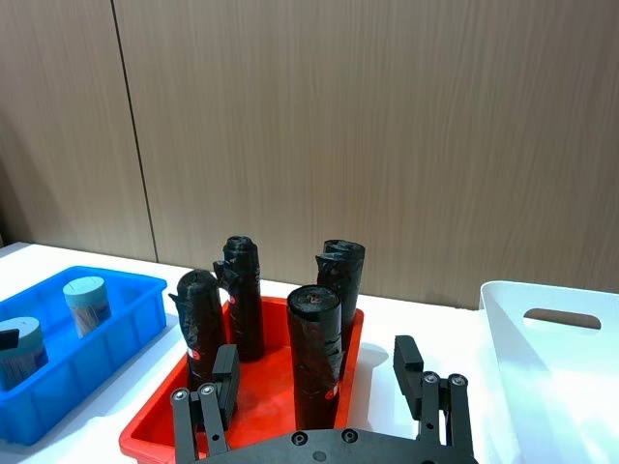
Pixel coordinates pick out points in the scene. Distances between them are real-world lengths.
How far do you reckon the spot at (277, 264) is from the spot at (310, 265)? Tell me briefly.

Roughly 64 millimetres.

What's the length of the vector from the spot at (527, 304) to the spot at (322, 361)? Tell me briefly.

About 269 millimetres apart.

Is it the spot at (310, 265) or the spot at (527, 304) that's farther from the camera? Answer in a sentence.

That's the spot at (310, 265).

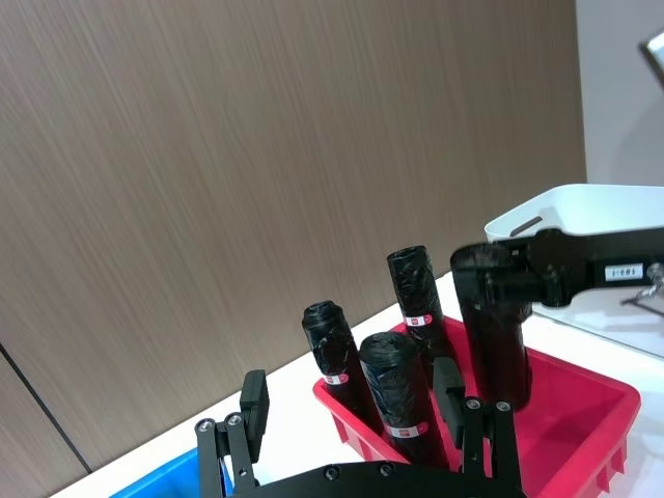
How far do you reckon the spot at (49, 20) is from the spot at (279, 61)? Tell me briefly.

Roughly 248 millimetres.

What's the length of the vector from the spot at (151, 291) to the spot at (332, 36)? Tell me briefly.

About 410 millimetres apart.

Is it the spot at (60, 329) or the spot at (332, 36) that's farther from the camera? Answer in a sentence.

That's the spot at (332, 36).

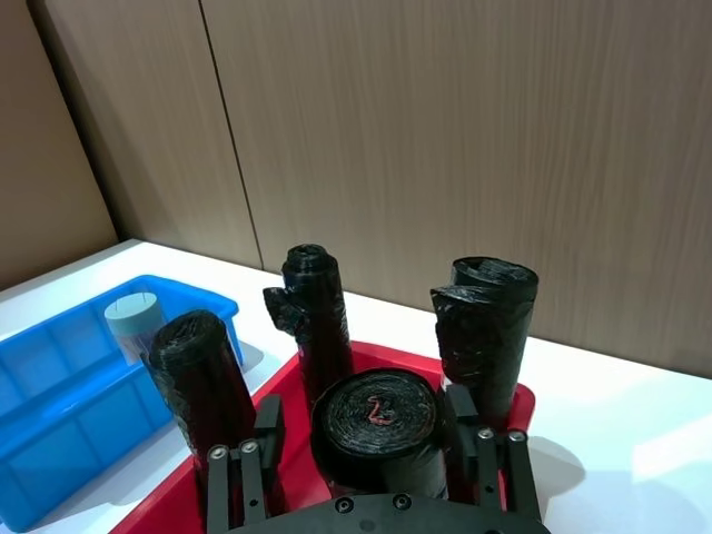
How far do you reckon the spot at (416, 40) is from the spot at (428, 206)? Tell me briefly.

Roughly 157 millimetres.

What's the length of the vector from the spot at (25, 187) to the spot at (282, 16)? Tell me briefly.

About 570 millimetres apart.

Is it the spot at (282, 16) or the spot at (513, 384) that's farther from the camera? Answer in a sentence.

That's the spot at (282, 16).

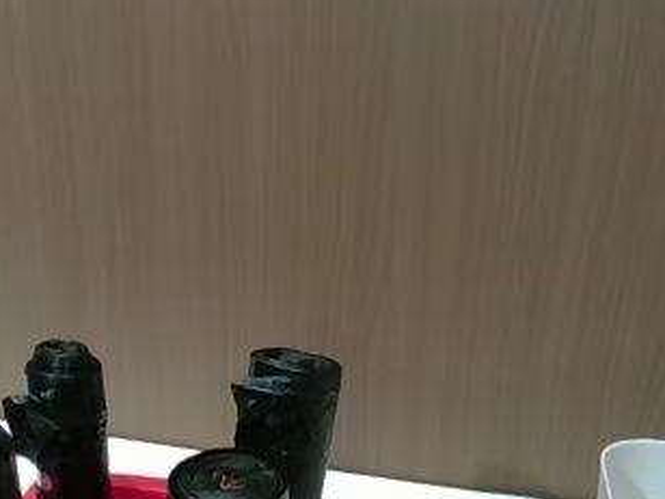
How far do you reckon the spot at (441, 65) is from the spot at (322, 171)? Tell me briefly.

Roughly 100 millimetres.

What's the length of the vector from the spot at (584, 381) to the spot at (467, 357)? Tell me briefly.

About 77 millimetres apart.

